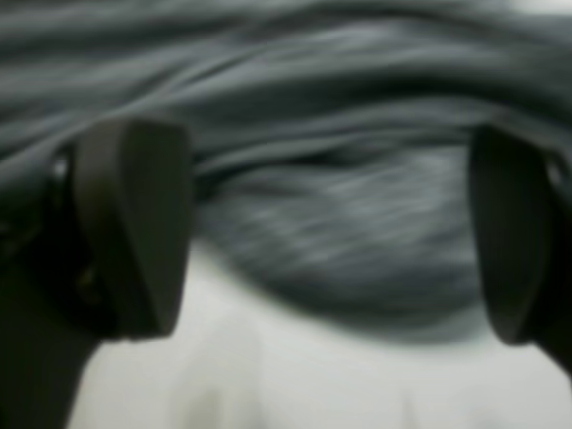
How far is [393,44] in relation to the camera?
0.710ft

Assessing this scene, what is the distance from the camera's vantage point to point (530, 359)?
0.599 feet

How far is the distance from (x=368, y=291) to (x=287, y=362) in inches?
1.53

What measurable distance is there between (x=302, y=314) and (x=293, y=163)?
0.061 meters

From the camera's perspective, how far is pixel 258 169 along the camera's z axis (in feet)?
0.689

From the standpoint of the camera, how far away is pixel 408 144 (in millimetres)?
209

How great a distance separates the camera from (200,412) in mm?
187

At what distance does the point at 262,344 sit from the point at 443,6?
0.532 ft

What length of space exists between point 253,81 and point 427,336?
0.121 m

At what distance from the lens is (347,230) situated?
19.8cm

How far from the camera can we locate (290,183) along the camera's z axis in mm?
207

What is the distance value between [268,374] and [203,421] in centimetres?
2.7

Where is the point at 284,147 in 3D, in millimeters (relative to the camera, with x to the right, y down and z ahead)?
(0, -27, 209)

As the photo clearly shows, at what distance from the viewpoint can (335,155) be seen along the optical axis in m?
0.210

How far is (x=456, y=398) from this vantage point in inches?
7.13

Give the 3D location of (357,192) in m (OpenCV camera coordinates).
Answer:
(0.029, -0.009, 0.204)

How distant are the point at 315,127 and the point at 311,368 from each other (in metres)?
0.094

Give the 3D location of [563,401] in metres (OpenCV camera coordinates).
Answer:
(0.099, 0.066, 0.178)
